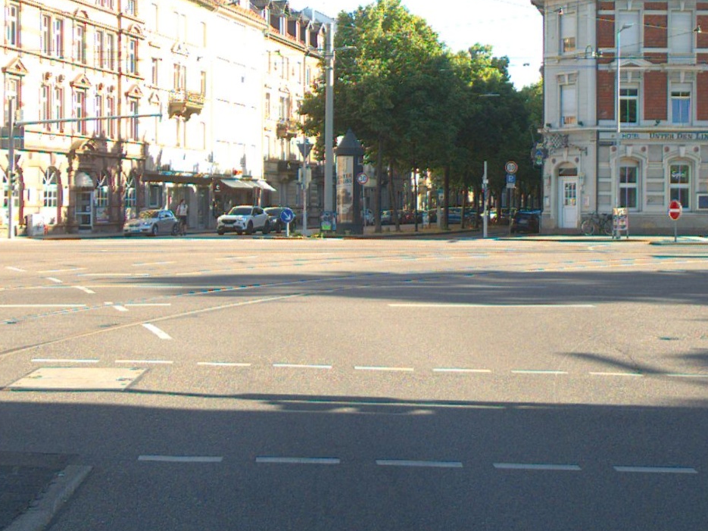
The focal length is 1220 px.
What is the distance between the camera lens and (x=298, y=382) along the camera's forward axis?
32.2 ft

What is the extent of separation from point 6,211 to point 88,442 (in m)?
55.9

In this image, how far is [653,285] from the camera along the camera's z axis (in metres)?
20.8

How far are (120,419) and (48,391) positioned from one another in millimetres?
1138

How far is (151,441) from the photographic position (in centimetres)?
749

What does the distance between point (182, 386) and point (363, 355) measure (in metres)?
2.48

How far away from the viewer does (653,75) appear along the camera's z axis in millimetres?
57755

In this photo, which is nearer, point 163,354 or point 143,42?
point 163,354

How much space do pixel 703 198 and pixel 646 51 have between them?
7.20 m

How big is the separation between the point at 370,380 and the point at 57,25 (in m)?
59.3

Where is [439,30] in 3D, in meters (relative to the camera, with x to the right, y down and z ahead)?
(4.97, -13.03, 70.73)

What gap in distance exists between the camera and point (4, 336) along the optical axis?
12460 millimetres

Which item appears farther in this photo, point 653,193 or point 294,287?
point 653,193

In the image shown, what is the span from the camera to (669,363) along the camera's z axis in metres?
11.7

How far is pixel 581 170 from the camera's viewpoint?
191ft

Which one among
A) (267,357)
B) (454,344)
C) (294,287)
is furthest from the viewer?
(294,287)

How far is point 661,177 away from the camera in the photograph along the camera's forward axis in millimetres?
57916

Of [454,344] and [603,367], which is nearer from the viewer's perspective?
[603,367]

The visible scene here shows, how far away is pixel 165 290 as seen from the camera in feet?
61.9

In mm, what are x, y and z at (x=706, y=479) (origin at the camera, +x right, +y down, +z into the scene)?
(1957, 1130, 6878)

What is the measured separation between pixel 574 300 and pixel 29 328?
8.24 metres

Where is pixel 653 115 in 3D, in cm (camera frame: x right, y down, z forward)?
(1417, -676, 5780)

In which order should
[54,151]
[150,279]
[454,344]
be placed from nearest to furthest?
[454,344]
[150,279]
[54,151]
